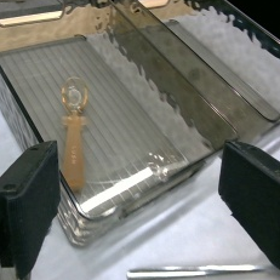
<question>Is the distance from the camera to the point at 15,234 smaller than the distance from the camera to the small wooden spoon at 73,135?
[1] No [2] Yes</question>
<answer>[2]</answer>
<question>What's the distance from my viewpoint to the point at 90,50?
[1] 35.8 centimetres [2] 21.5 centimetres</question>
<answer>[1]</answer>
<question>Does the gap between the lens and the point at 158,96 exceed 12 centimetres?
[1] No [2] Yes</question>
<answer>[2]</answer>
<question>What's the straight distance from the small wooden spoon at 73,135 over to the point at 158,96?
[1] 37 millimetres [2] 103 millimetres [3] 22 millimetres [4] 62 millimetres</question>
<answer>[2]</answer>
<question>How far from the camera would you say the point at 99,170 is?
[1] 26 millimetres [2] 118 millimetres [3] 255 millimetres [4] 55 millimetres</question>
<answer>[3]</answer>
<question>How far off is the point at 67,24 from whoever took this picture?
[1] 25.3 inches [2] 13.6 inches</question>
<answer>[2]</answer>
